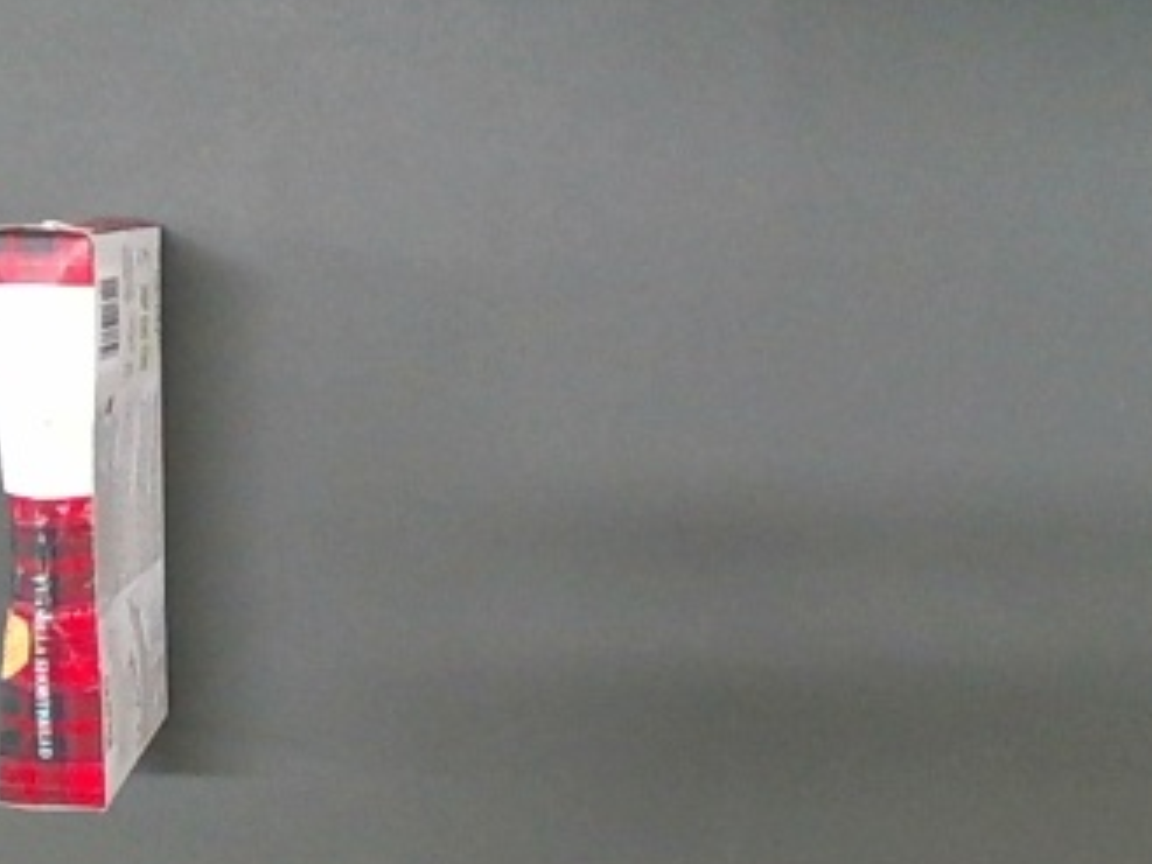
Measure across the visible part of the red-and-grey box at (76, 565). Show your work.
Physical size ≈ 19.9 cm
Edges: (67, 221), (84, 808)
Apparent size = √((84 − 67)² + (808 − 221)²) = 587 px
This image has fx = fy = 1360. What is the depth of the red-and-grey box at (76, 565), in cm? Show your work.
Depth = focal length × physical size / apparent size = 1360 × 19.9 / 587 = 46.1 cm
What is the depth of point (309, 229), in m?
0.518
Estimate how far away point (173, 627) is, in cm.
55.3
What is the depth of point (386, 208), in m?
0.517
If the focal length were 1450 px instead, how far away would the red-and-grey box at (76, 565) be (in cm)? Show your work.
Depth = focal length × physical size / apparent size = 1450 × 19.9 / 587 = 49.2 cm
